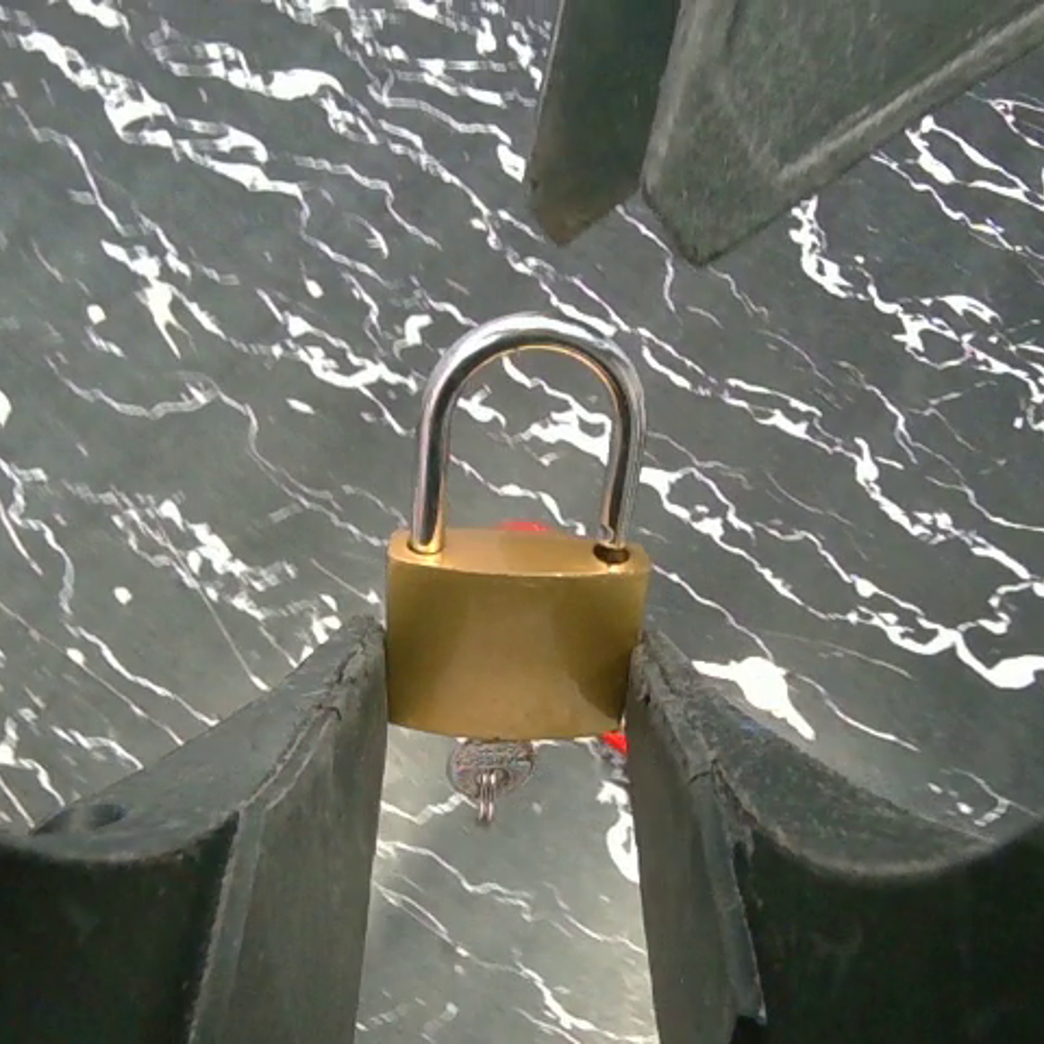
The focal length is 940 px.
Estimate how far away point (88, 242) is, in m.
0.40
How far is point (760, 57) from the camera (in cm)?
9.6
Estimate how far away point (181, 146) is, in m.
0.43
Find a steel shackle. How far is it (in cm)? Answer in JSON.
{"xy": [503, 336], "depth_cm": 12.0}
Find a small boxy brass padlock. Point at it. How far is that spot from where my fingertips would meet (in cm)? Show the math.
Where the fingertips would meet: pixel (507, 643), depth ≈ 14.9 cm
Small boxy brass padlock: pixel (510, 603), depth ≈ 13.2 cm
Forward = object depth - fingertip depth = 13.2 - 14.9 = -1.7 cm
Right of the fingertips ≈ 0.1 cm
Down from the fingertips ≈ -0.8 cm
Straight-line distance = √(forward² + right² + down²) = √((-1.7)² + 0.1² + (-0.8)²) = 1.9 cm
